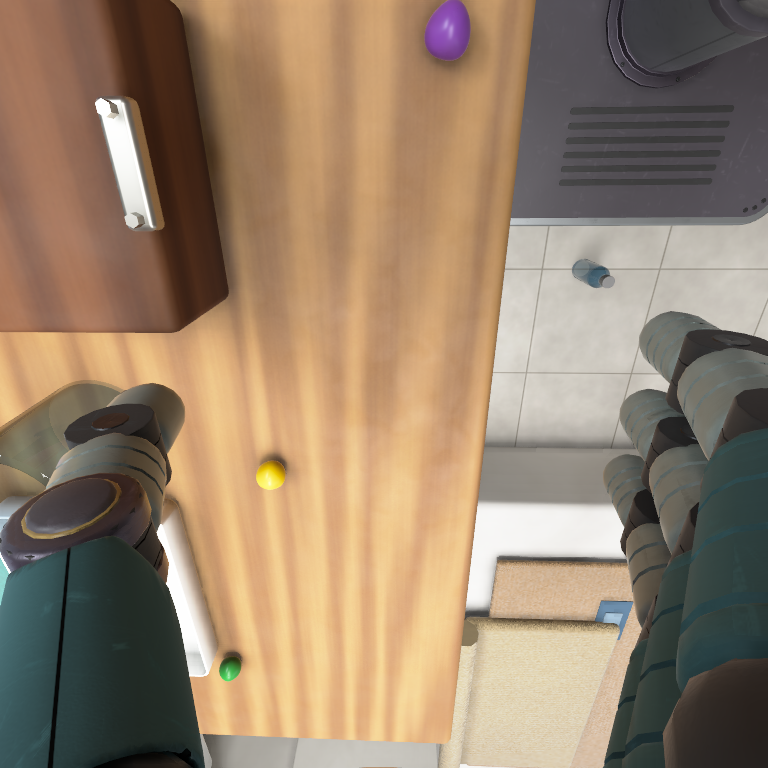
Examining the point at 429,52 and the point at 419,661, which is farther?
the point at 419,661

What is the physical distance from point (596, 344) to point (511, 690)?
1119 millimetres

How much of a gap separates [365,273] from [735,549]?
0.25 meters

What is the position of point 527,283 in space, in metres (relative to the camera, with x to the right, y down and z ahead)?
(0.382, -0.267, 1.123)

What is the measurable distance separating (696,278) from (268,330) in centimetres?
122.2

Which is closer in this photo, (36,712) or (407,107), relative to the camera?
(36,712)

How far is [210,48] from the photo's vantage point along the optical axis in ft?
0.77

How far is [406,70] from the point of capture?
0.777 ft

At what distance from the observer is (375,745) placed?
201.8 cm

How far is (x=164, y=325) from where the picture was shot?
22.4 centimetres

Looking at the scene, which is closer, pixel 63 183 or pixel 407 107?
pixel 63 183

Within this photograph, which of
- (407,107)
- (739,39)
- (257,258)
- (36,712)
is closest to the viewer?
(36,712)

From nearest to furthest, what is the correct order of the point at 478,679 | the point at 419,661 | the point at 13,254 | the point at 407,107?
the point at 13,254 < the point at 407,107 < the point at 419,661 < the point at 478,679

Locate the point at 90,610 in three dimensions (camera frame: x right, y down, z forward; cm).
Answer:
(-6.3, 4.8, 9.0)

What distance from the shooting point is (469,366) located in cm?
31.4

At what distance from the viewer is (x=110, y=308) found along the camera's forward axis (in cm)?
22.1

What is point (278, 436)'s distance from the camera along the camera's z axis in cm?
34.8

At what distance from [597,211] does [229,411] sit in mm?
769

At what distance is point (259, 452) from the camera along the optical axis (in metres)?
0.35

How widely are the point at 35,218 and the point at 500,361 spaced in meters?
1.14

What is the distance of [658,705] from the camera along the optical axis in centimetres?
8.1

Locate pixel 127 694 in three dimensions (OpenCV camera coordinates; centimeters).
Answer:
(-4.7, 5.7, 7.8)

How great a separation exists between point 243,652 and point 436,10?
1.929 ft
